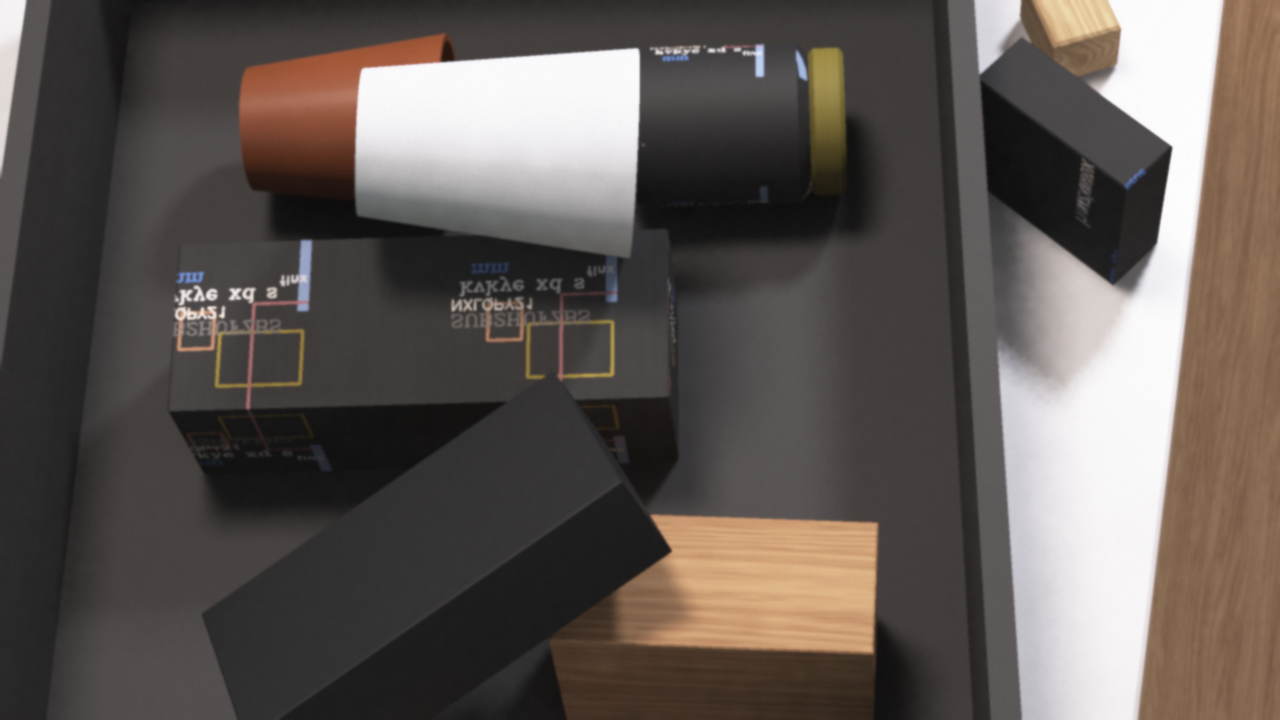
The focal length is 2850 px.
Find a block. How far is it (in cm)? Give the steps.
Location: (732, 627)
Endpoints: (577, 617), (876, 617)
Apparent size = 876 − 577 = 299 px
Real size ≈ 11.3 cm
Distance from the camera = focal length × real size ÷ apparent size = 2850 × 11.3 ÷ 299 = 107.7 cm
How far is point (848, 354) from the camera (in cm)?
122.9
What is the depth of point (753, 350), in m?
1.233
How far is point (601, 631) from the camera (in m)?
1.076
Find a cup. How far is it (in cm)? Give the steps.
Location: (505, 148)
Endpoints: (356, 144), (636, 153)
Apparent size = √((636 − 356)² + (153 − 144)²) = 280 px
Real size ≈ 11.0 cm
Distance from the camera = focal length × real size ÷ apparent size = 2850 × 11.0 ÷ 280 = 112.0 cm
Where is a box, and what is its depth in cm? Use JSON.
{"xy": [440, 573], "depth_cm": 104.3}
